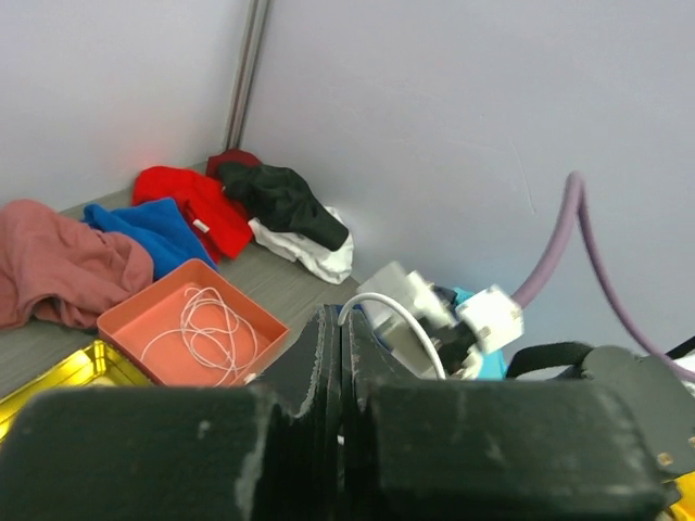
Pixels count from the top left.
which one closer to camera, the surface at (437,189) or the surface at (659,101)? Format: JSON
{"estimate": "surface at (659,101)"}
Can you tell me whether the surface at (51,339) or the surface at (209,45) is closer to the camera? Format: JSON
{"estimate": "surface at (51,339)"}
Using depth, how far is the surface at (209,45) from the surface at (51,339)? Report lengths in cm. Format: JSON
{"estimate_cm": 53.7}
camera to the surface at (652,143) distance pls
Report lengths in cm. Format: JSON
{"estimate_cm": 54.2}
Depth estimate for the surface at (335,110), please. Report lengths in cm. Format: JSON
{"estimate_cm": 77.9}
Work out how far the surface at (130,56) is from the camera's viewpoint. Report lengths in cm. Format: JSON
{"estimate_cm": 64.0}
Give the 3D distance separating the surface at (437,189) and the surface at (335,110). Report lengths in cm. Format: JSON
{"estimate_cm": 23.8}
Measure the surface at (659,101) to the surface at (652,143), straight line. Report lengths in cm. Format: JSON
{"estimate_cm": 5.1}
